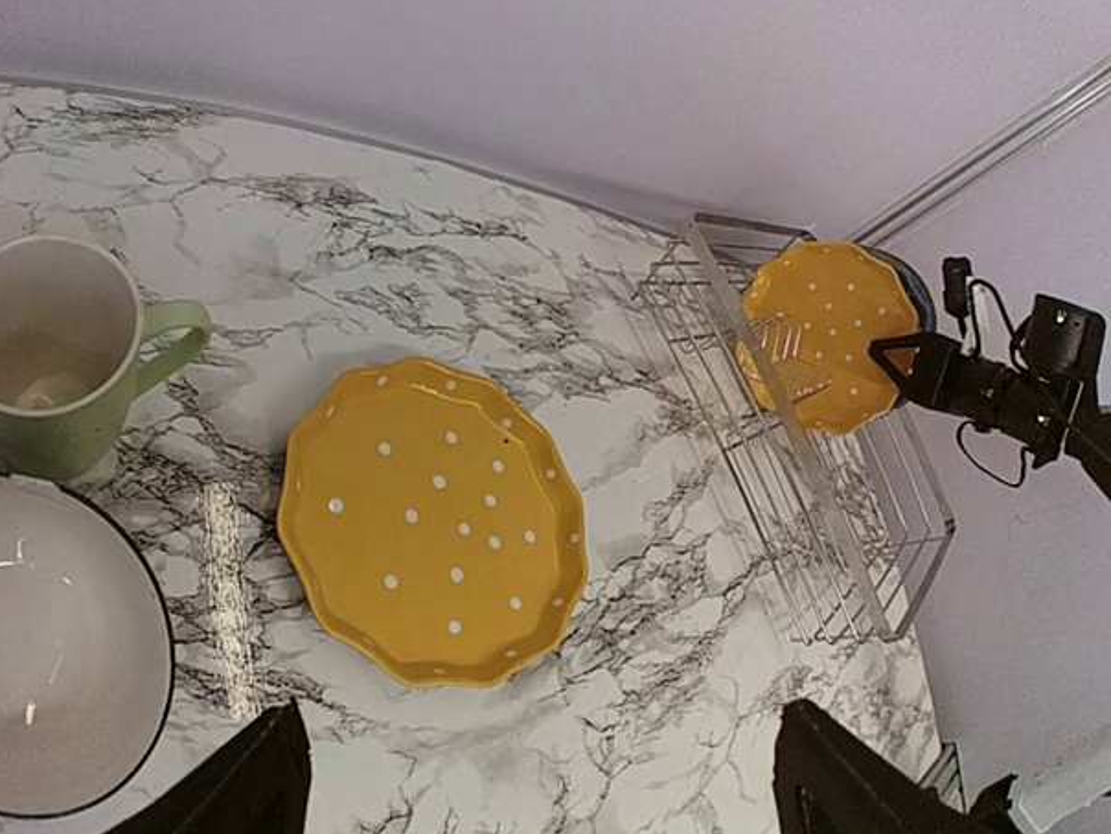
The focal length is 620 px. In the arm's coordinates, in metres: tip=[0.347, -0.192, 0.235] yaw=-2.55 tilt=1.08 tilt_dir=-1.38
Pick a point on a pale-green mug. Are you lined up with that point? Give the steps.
Pale-green mug: pixel (50, 324)
Going straight down, the gripper lands at: (266, 729)
Offset right in the image ≈ -0.144 m
Offset up in the image ≈ 0.150 m
Image right, in the arm's axes = (cos(yaw), sin(yaw)) = (cos(-2.55), sin(-2.55)) = (-0.830, -0.558)
Image up, in the arm's axes = (-sin(yaw), cos(yaw)) = (0.558, -0.830)
Move = offset right × image right + offset up × image up = -0.144 × (-0.830, -0.558) + 0.150 × (0.558, -0.830) = (0.203, -0.044) m
Target = tip + move = (0.347, -0.192) + (0.203, -0.044) = (0.550, -0.236) m
Length of the move = √(0.203² + (-0.044)²) = 0.208 m
Lined up (within 0.02 m)? 0.208 ≥ 0.02, so no
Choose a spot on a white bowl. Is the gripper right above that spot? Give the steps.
White bowl: pixel (54, 656)
Going straight down, the gripper lands at: (266, 729)
Offset right in the image ≈ -0.106 m
Offset up in the image ≈ 0.014 m
Image right, in the arm's axes = (cos(yaw), sin(yaw)) = (cos(-2.55), sin(-2.55)) = (-0.830, -0.558)
Image up, in the arm's axes = (-sin(yaw), cos(yaw)) = (0.558, -0.830)
Move = offset right × image right + offset up × image up = -0.106 × (-0.830, -0.558) + 0.014 × (0.558, -0.830) = (0.096, 0.048) m
Target = tip + move = (0.347, -0.192) + (0.096, 0.048) = (0.443, -0.144) m
Length of the move = √(0.096² + 0.048²) = 0.107 m
Lined up (within 0.02 m)? 0.107 ≥ 0.02, so no
